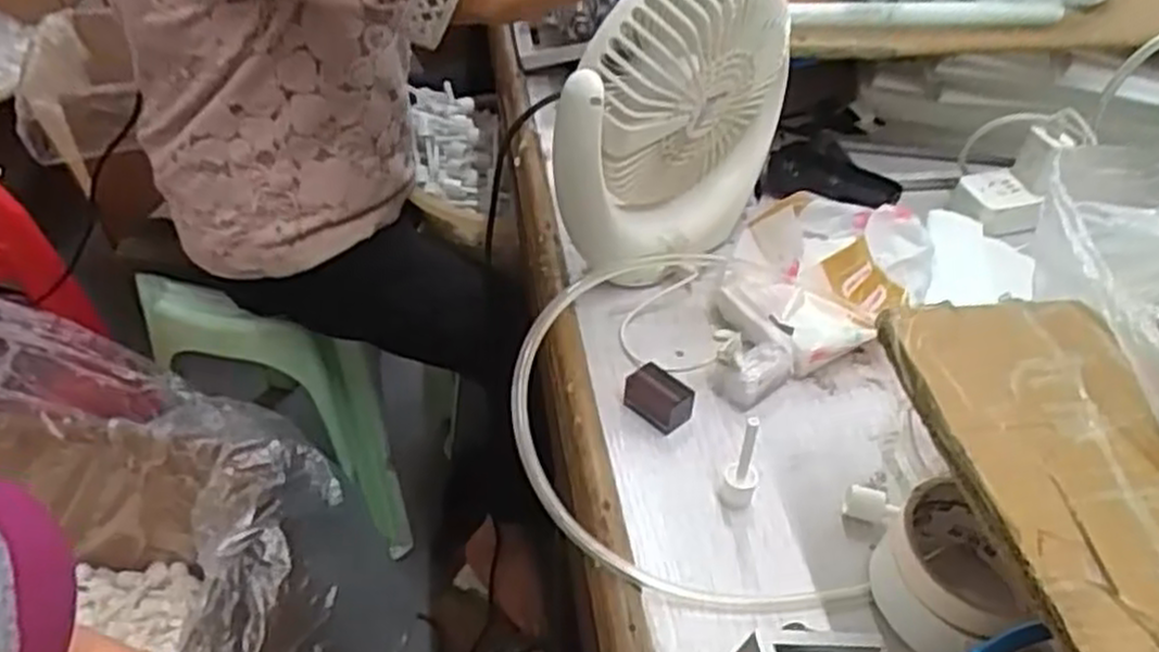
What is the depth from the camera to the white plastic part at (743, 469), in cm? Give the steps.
Edges: (757, 417), (729, 508)
True span across the view: about 5.2 cm
Span in pixels = sqrt((757 - 729)^2 + (508 - 417)^2) = 95 px
Focal length: about 850 px
Distance = focal length * true span / span in pixels = 850 * 5.2 / 95 = 46.5 cm
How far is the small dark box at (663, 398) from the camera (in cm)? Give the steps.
Edges: (628, 375), (688, 419)
True span across the view: about 4.7 cm
Span in pixels = sqrt((688 - 628)^2 + (419 - 375)^2) = 74 px
Distance = focal length * true span / span in pixels = 850 * 4.7 / 74 = 54.0 cm
